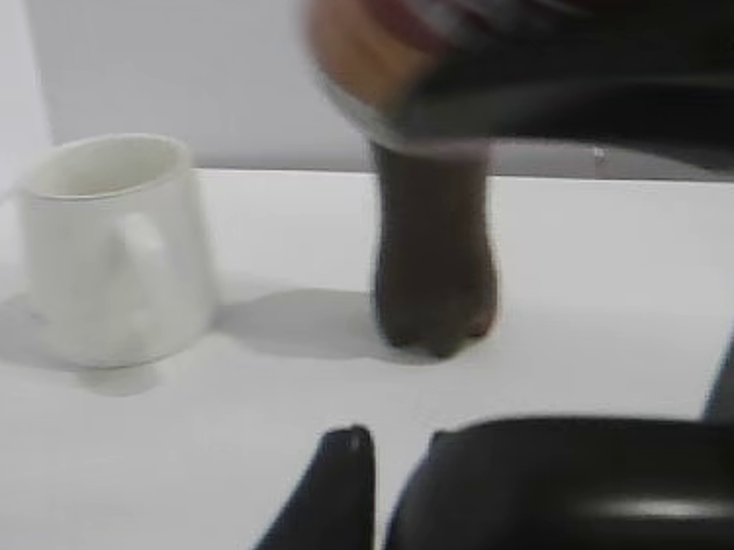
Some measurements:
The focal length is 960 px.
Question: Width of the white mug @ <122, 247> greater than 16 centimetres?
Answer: No

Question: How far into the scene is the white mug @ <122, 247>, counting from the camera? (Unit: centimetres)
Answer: 42.6 centimetres

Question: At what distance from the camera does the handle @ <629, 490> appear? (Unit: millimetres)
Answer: 72 millimetres

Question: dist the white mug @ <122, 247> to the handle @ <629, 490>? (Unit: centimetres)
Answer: 37.7 centimetres

